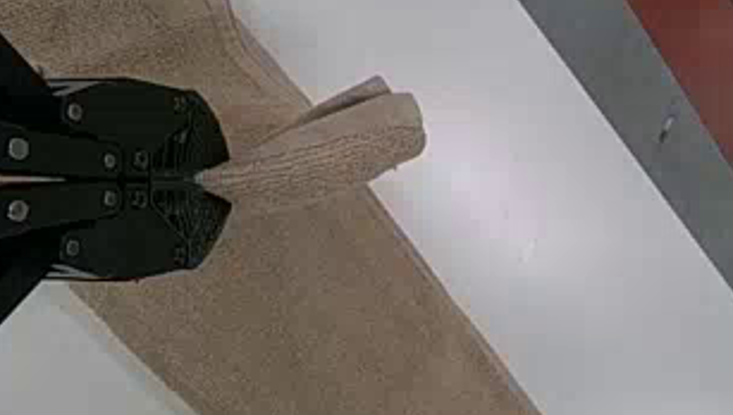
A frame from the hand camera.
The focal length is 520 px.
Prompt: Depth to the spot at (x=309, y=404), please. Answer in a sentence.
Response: It's roughly 31.4 cm from the lens.

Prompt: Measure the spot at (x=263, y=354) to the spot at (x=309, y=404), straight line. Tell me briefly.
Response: roughly 4.3 cm

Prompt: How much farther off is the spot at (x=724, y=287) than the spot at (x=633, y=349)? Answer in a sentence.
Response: The spot at (x=724, y=287) sits 8.7 cm further back.

